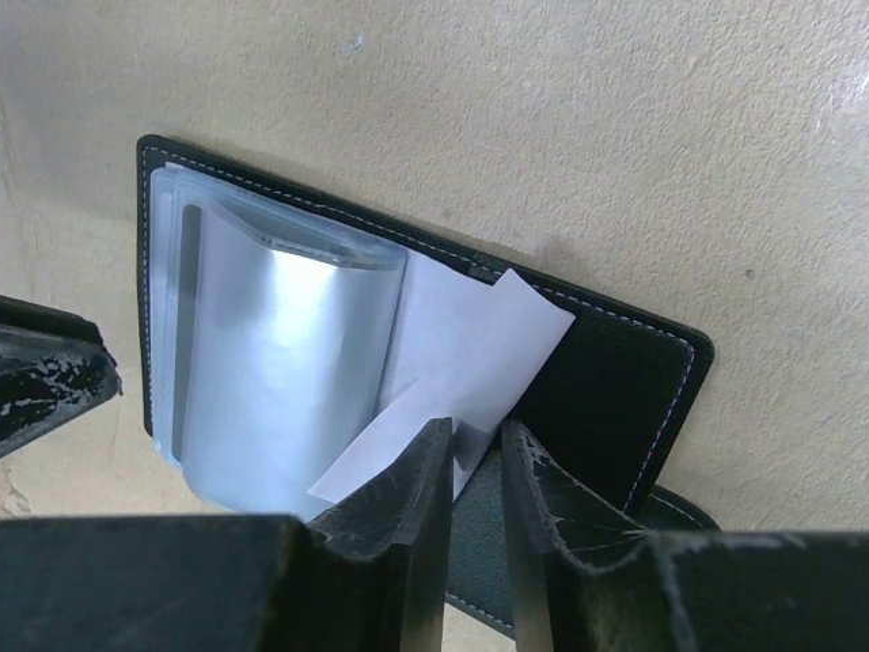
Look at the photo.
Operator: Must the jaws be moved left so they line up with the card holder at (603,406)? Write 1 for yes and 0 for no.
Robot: 0
